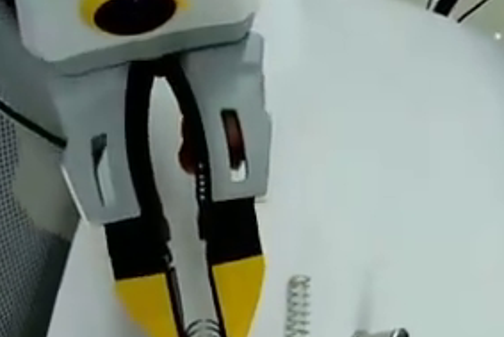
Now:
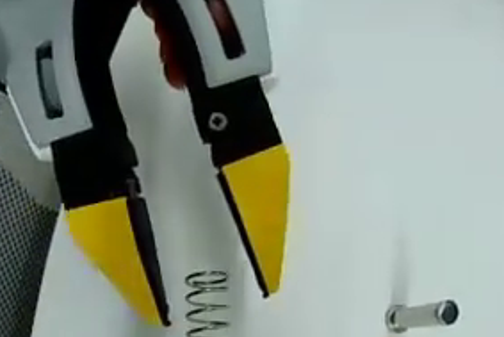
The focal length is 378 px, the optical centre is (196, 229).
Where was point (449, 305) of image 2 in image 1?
[402, 333]
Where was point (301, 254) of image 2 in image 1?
[283, 285]
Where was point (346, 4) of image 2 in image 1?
[337, 65]
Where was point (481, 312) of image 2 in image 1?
out of view
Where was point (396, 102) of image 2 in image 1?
[372, 158]
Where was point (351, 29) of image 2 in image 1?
[339, 89]
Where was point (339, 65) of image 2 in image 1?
[326, 122]
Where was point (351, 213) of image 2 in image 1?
[327, 253]
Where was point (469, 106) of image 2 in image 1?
[438, 162]
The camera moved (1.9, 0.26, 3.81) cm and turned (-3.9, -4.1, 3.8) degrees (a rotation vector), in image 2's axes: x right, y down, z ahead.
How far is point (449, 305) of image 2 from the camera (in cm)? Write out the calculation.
Same point in image 1: (402, 333)
Lens distortion: too large to triangulate
Depth ≈ 13.7 cm
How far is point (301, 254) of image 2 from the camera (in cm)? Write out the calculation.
Same point in image 1: (283, 285)
Lens distortion: small
Without the rotation = (283, 285) rotated by (3.9, 4.1, -3.8) degrees = (314, 253)
Shift in x = 314 - 301 = 13 px
Pixels from centre = 314 - 196 = 118 px
Depth = (focal length × move right - pixels from centre × move ahead) / shift = (378 × 1.9 - 118 × 3.81) / 13 = (718.2 - 449.58) / 13 = 268.62 / 13 = 20.7 cm
